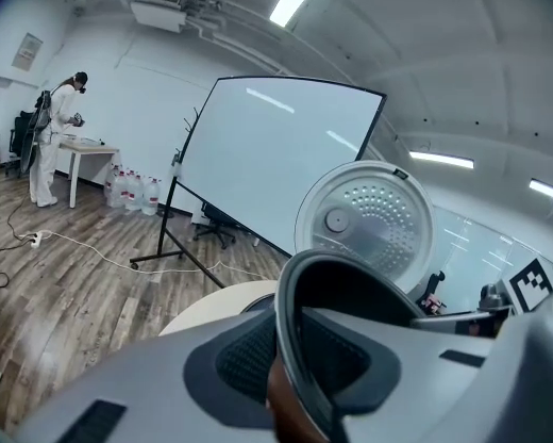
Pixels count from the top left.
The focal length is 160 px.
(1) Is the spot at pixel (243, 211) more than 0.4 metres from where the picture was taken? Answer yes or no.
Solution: Yes.
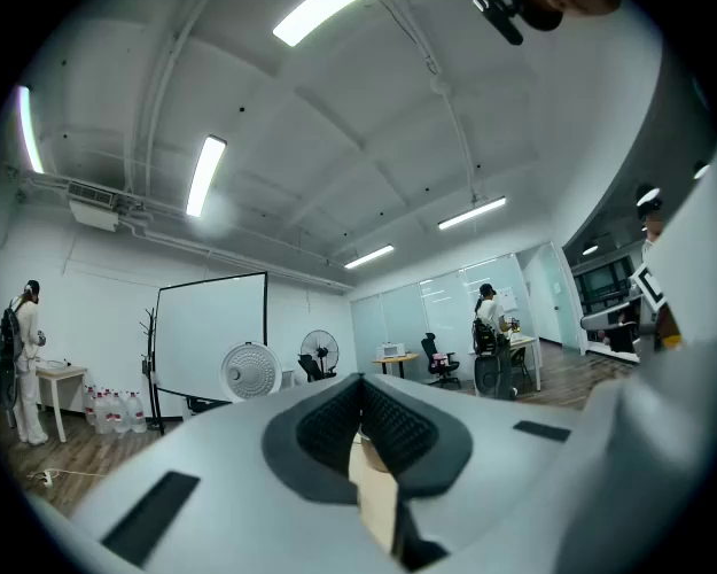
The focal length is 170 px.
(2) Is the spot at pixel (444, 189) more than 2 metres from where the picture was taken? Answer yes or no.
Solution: Yes.
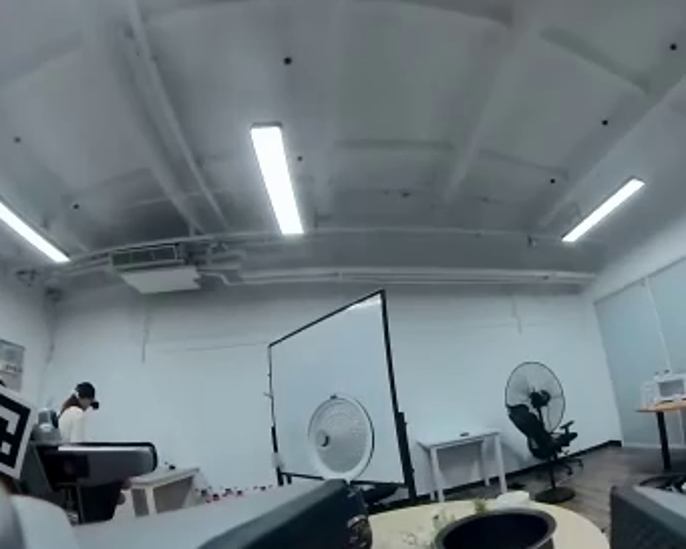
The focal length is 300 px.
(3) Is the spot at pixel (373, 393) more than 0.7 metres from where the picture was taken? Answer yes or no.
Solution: Yes.
